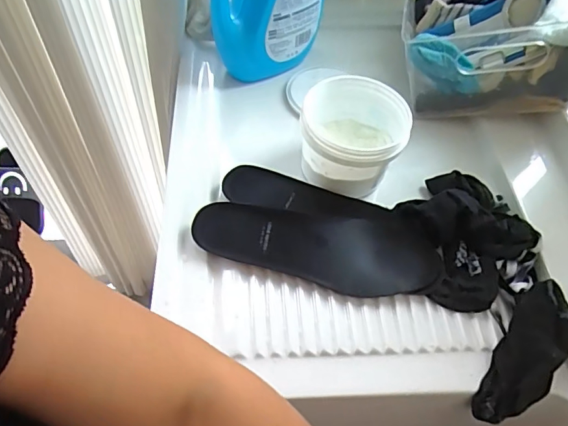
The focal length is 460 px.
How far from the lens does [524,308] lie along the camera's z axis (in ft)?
1.649

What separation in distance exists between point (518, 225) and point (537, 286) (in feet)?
0.232

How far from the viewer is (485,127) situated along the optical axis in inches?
26.91

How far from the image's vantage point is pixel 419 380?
1.539 feet

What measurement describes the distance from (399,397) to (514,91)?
432 mm

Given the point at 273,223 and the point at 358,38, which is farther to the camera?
the point at 358,38

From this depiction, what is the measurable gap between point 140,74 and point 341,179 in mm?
455

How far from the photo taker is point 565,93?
2.010ft

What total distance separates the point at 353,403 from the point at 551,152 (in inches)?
18.44

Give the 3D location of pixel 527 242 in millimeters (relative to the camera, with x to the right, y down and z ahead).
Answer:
(277, 33, 536)

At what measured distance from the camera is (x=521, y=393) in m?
0.464

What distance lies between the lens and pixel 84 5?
695mm

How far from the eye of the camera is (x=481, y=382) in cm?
47.5

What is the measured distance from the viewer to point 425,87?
2.098 feet

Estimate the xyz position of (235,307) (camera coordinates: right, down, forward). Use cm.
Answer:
(-5.2, 10.1, 49.1)

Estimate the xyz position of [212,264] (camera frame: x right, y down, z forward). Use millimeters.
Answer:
(-80, 57, 510)

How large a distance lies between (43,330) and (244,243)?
12.09 inches

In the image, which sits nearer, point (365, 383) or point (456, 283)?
point (365, 383)

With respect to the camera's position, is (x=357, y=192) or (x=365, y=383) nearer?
(x=365, y=383)

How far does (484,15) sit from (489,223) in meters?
0.301

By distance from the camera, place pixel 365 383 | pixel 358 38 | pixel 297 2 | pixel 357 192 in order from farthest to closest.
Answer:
pixel 358 38 > pixel 297 2 > pixel 357 192 > pixel 365 383

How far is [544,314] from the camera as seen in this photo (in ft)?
1.630

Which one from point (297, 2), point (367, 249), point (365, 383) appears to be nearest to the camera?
point (365, 383)
